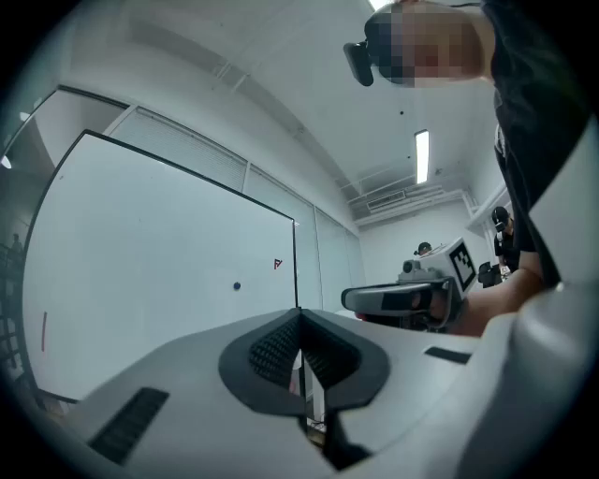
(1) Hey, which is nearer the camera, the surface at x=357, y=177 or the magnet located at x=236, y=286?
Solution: the magnet located at x=236, y=286
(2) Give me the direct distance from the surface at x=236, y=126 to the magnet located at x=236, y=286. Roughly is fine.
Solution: 1.6m
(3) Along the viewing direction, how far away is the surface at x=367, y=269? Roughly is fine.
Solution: 3.5m
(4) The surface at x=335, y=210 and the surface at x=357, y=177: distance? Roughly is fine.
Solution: 1.0m
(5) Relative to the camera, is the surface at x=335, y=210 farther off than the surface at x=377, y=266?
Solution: no
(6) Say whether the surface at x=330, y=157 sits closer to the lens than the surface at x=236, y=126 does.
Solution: no
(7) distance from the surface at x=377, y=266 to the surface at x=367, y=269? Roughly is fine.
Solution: 0.3m
